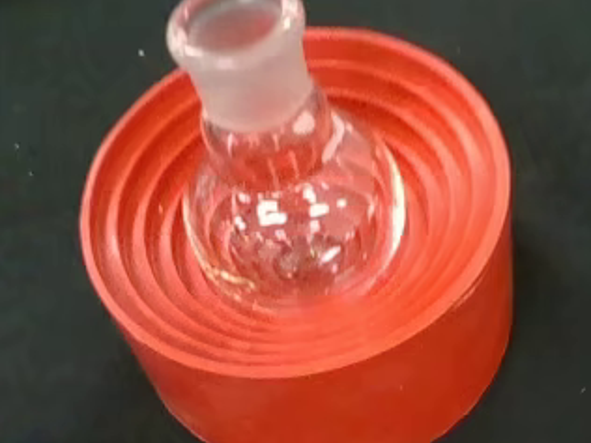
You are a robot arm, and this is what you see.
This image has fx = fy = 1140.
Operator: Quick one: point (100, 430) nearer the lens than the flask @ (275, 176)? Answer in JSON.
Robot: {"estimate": false}
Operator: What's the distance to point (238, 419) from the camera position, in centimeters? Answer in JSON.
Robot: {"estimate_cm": 24.0}
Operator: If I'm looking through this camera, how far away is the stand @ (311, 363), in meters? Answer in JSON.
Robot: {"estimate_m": 0.223}
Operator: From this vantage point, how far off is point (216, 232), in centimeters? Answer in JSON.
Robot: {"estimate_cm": 24.8}
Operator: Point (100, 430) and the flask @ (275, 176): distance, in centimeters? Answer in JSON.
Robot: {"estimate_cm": 8.3}
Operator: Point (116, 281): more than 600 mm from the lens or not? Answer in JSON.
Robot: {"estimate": false}
